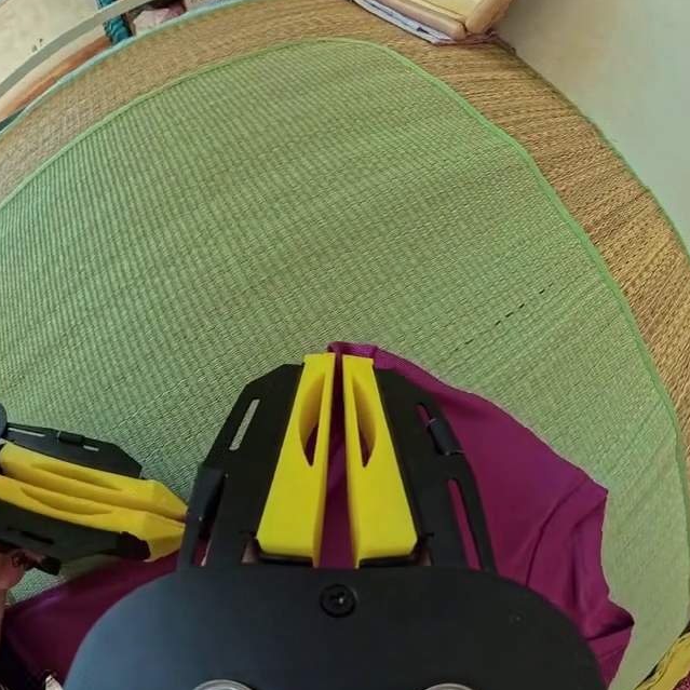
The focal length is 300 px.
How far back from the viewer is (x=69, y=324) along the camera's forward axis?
0.706 ft

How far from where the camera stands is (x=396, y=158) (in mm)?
259

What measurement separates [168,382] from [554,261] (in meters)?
0.362

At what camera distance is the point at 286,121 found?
268mm

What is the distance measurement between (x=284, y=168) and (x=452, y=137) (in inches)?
7.06

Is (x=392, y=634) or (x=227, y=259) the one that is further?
(x=227, y=259)

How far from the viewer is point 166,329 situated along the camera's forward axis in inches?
8.72

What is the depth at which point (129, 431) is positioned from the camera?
20.2 cm

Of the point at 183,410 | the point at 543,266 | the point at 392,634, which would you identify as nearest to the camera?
the point at 392,634

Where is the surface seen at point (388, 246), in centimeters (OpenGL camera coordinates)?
(3.6, 8.2, -24.4)

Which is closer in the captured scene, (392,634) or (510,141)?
(392,634)

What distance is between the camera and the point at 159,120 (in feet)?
0.876

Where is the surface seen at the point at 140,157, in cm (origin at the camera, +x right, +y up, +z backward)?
(-22.3, 21.2, -25.5)

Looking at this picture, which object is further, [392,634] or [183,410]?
[183,410]

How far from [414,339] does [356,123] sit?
231 mm

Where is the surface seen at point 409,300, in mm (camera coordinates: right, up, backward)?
(51, 35, -235)

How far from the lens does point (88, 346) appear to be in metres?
0.213

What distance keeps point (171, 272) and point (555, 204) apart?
38.8 cm

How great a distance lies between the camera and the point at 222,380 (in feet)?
0.711

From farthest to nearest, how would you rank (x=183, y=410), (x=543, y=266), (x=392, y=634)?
(x=543, y=266) → (x=183, y=410) → (x=392, y=634)

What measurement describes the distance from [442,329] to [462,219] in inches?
4.25

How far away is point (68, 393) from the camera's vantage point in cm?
20.3
